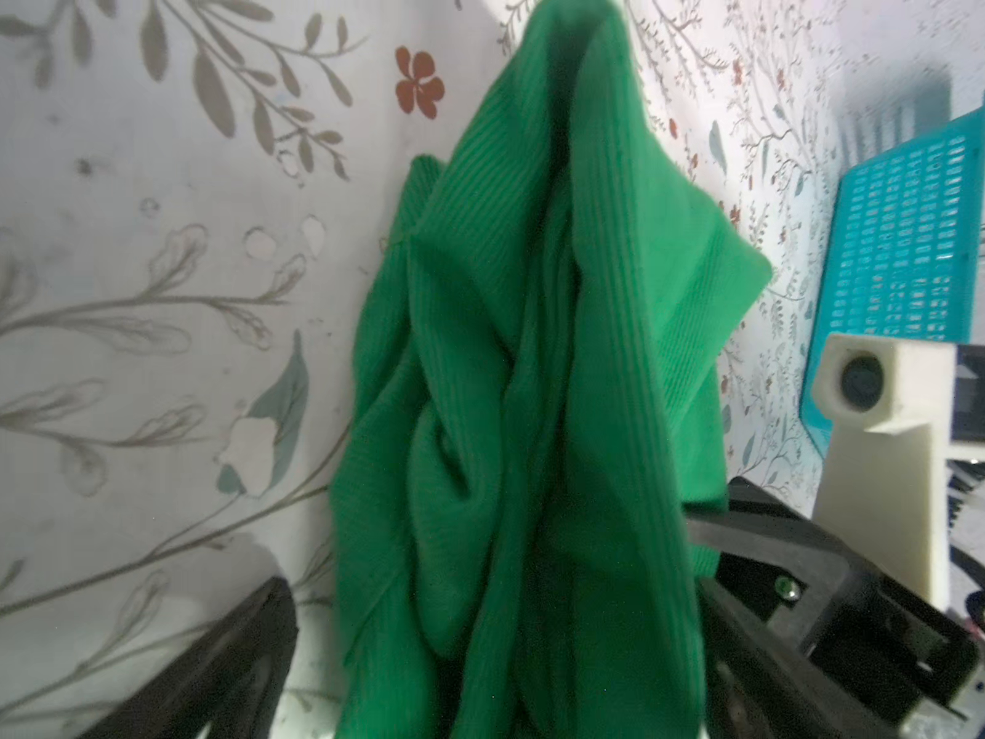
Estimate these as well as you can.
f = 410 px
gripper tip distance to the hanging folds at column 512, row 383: 5 centimeters.
